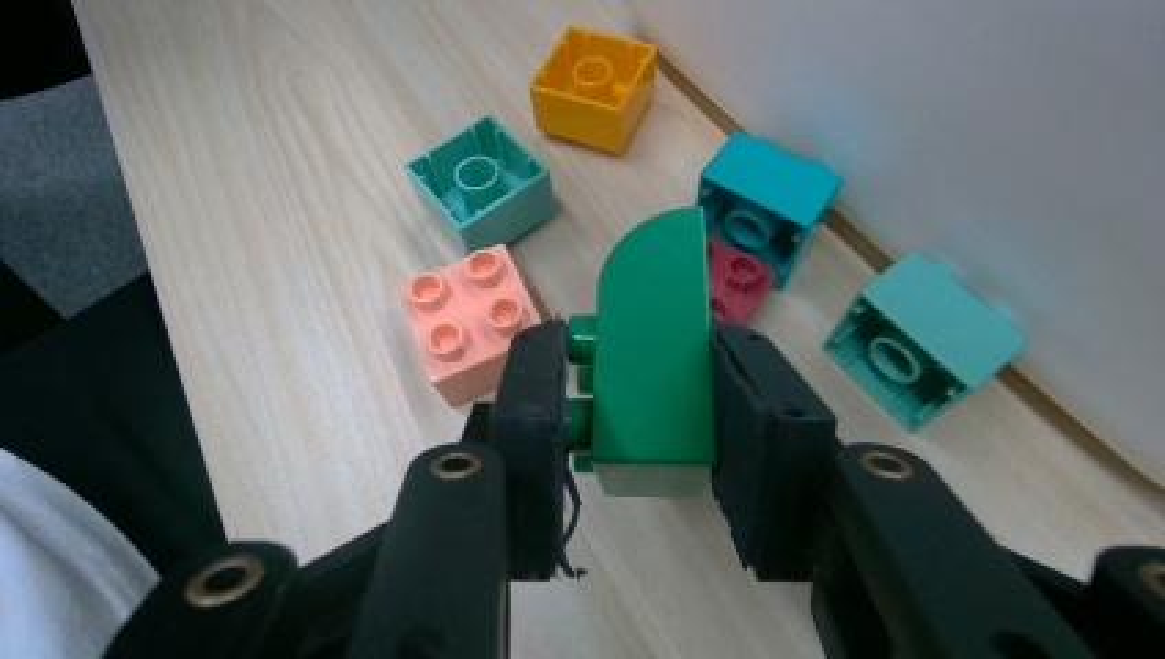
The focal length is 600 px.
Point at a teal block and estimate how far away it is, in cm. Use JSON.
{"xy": [919, 341], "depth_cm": 13.0}
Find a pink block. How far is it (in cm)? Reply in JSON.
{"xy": [468, 300], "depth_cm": 15.7}
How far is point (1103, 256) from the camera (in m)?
0.111
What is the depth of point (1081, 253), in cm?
11.5
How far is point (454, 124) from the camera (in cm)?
21.4
